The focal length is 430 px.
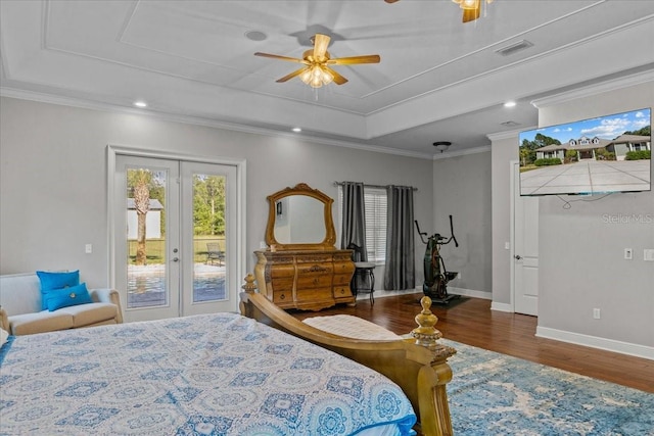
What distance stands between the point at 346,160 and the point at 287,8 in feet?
13.3

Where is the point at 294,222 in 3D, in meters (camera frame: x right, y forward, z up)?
(-0.51, 6.88, -0.07)

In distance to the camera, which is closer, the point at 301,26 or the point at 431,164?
the point at 301,26

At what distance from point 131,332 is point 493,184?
5.92 meters

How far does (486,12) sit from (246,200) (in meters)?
3.97

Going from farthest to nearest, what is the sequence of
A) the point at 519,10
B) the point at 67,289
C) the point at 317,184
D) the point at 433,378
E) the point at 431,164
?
the point at 431,164
the point at 317,184
the point at 67,289
the point at 519,10
the point at 433,378

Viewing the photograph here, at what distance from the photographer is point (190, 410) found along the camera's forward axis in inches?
56.7

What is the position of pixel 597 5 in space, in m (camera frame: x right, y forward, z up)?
(2.21, 3.53, 1.74)

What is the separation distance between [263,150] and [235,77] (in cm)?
148

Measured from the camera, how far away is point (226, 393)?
1.58 meters

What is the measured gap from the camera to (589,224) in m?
4.66

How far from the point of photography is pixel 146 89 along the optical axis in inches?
200

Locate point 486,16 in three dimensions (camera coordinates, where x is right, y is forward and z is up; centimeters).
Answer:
(139, 376, 175)

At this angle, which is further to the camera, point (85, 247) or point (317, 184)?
point (317, 184)

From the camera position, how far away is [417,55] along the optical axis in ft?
15.0

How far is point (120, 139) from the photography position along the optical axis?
536 cm

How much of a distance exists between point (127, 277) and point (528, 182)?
497 centimetres

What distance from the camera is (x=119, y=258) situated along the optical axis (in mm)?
5348

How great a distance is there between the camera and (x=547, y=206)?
503cm

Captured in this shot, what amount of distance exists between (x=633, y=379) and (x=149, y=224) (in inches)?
212

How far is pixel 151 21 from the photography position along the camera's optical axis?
3826 millimetres

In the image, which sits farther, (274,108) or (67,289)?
(274,108)

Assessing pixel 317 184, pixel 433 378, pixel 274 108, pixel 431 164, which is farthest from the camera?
pixel 431 164
